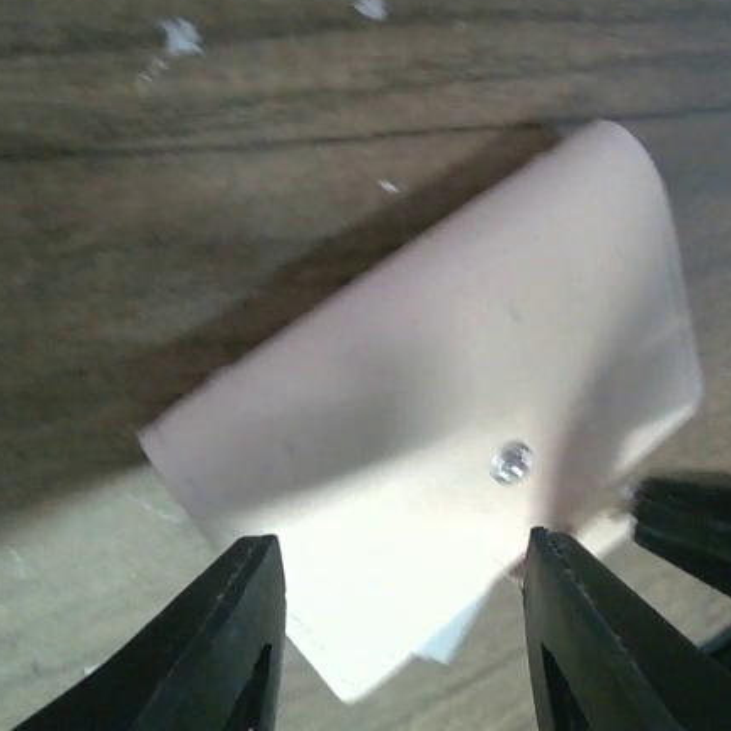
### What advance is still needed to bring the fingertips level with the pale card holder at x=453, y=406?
around 0.028 m

